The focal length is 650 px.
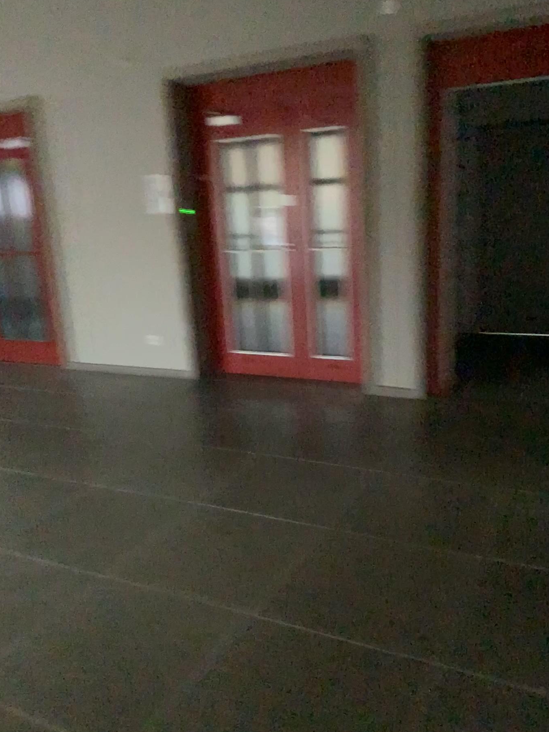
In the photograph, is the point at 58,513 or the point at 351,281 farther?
the point at 351,281

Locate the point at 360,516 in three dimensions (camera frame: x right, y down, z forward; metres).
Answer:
(0.40, 0.69, 3.00)

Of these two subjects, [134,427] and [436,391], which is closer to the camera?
[134,427]

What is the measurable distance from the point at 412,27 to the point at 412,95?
0.40 m

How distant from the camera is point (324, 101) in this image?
4763 millimetres

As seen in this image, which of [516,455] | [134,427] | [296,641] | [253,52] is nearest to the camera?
[296,641]

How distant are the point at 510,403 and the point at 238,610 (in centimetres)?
280

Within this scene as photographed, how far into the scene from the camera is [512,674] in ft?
6.45

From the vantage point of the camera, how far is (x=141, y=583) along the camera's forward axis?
2.57m

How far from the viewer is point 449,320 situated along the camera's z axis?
190 inches

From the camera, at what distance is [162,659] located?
2121 mm

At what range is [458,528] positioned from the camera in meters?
2.84

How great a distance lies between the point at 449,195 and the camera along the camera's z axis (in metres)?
4.52

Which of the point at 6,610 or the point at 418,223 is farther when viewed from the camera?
the point at 418,223

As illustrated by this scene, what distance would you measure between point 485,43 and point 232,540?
344cm

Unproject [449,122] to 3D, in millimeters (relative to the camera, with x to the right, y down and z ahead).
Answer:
(1183, -1649, 4401)

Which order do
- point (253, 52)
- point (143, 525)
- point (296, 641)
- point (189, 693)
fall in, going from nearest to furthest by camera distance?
point (189, 693), point (296, 641), point (143, 525), point (253, 52)

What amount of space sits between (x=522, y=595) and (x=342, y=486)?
1149 millimetres

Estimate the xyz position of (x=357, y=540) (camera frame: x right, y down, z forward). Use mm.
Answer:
(356, 750, 2791)

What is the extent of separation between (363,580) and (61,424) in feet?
8.94

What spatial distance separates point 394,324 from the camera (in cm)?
472

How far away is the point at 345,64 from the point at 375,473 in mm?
2936

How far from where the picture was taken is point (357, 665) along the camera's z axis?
204 centimetres
